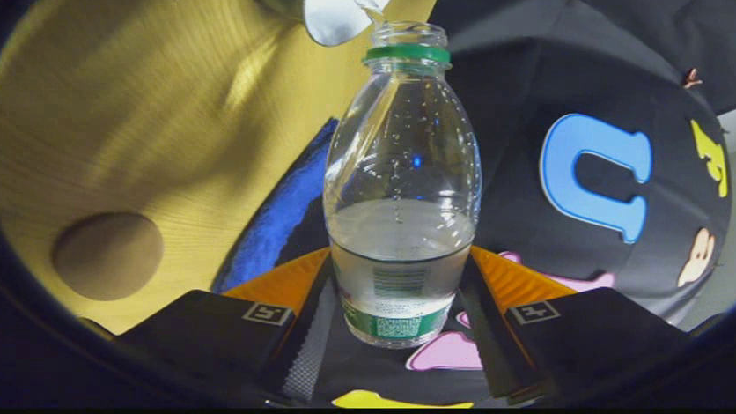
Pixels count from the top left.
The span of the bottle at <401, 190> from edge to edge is 6 cm.
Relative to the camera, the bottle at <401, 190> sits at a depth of 10 cm.
